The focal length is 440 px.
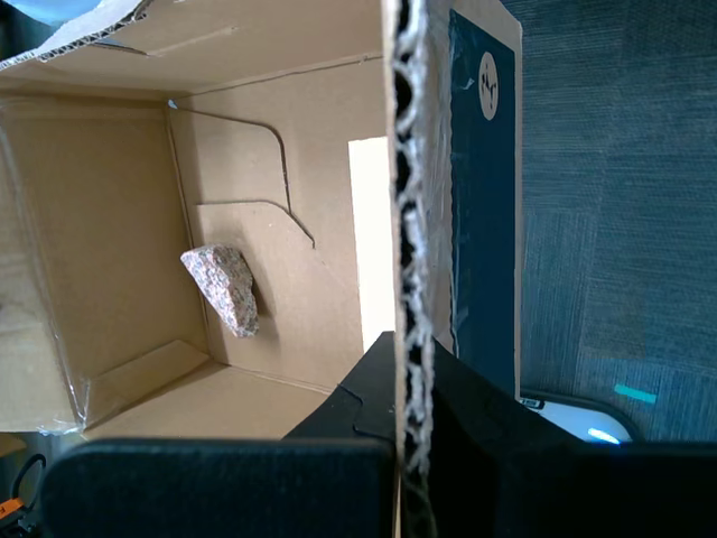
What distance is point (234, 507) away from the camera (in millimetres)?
36

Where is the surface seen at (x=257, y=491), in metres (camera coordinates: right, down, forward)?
(-0.009, 0.018, 0.036)

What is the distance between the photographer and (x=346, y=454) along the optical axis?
35 mm

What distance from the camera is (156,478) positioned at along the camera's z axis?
0.035m

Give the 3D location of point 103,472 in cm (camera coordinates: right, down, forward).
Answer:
(-2.1, 1.6, 3.5)

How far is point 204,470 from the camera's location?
35 mm

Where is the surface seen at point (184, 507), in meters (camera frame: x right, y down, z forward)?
(-0.015, 0.020, 0.036)

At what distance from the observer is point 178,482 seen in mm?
36

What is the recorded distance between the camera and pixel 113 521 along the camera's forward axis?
37mm

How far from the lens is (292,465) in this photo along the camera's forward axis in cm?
3.5

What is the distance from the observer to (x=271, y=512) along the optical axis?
0.120 ft

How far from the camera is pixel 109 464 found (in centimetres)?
3.5
